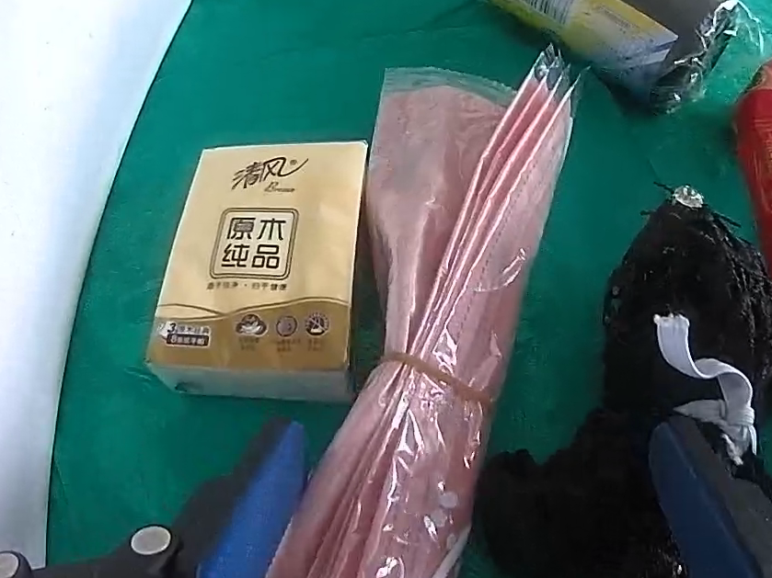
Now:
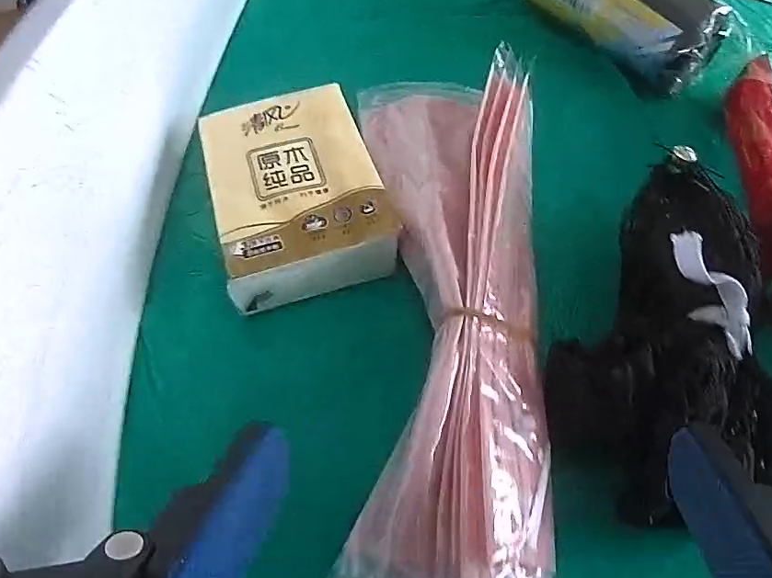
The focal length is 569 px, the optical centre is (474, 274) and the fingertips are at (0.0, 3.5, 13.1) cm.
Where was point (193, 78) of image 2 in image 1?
[105, 138]
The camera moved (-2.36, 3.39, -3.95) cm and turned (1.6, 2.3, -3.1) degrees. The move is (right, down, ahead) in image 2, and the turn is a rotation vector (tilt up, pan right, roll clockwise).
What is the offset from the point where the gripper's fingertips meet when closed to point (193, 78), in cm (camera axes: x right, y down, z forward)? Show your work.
Match in image 1: (105, 138)
Lens distortion: too large to triangulate
Estimated depth ≈ 20.5 cm
Right of the camera ≈ -11.7 cm
Down from the camera ≈ -8.2 cm
From the fingertips = (right, down, depth) - fingertips = (-11.7, -8.2, 20.5) - (0.0, 3.5, 13.1) = (-11.7, -11.7, 7.4) cm
Would closing now pinch that exact spot? no
